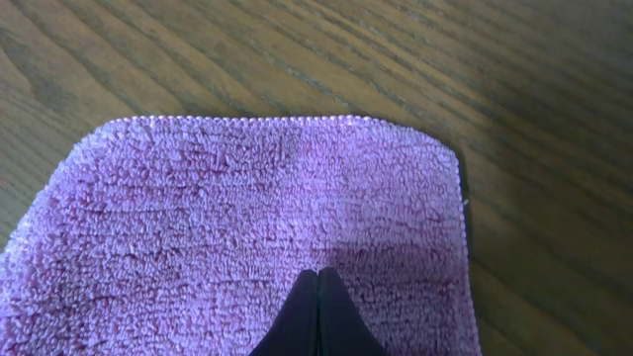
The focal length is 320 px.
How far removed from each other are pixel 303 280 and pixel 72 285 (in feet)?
0.27

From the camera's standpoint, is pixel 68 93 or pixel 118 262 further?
pixel 68 93

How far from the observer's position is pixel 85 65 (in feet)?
0.44

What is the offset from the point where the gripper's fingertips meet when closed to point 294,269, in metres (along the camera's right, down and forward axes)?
(-0.006, -0.004, 0.013)

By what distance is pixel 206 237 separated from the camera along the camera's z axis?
0.11m

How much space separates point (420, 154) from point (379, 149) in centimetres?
1.5

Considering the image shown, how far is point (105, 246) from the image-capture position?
0.11 metres

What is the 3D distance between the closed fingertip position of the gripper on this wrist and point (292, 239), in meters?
0.02

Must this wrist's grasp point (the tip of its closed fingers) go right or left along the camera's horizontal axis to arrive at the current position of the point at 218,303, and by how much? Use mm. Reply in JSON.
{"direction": "left", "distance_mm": 32}

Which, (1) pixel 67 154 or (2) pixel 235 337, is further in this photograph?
(1) pixel 67 154

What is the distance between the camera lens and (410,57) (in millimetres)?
124

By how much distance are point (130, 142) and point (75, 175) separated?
0.02 m

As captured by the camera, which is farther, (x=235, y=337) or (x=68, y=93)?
(x=68, y=93)

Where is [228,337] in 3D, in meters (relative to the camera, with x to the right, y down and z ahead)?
(-0.028, 0.053, 0.104)

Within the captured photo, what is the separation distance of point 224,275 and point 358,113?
76 mm

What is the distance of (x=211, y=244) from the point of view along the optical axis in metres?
0.11

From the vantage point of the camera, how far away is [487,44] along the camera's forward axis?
122mm

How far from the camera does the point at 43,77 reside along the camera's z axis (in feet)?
0.44

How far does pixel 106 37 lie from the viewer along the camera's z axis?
136 millimetres

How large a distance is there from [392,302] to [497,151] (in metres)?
0.07

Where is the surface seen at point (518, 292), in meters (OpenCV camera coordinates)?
(0.070, 0.039, 0.108)

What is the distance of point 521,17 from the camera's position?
123 mm

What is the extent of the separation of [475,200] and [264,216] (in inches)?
2.94

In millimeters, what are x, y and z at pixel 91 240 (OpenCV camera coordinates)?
(-77, 22, 111)

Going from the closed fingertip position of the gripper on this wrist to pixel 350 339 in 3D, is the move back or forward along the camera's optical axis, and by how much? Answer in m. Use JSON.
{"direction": "back", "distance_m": 0.038}
